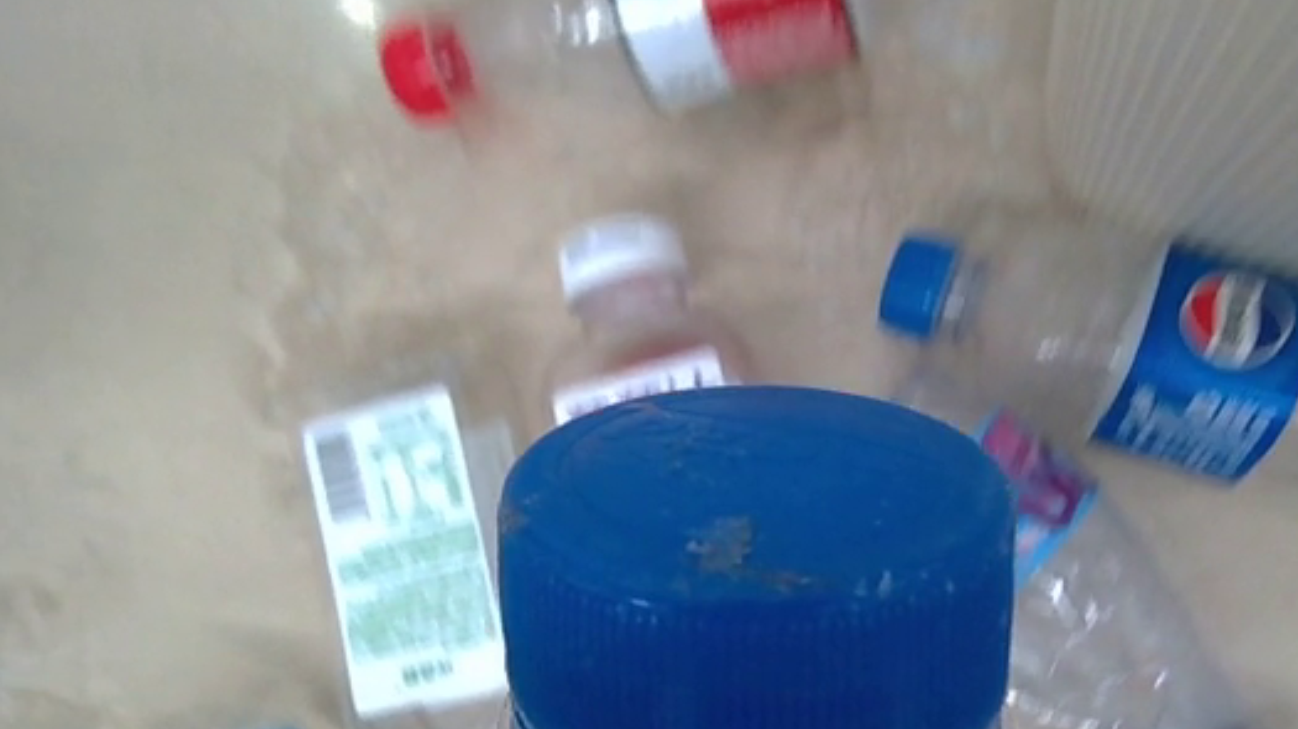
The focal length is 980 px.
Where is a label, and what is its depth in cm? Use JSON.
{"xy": [391, 483], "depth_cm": 30.2}
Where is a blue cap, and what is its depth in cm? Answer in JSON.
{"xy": [757, 577], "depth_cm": 6.1}
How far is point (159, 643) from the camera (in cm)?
36.0
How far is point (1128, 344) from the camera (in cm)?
25.4
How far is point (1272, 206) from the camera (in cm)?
23.9
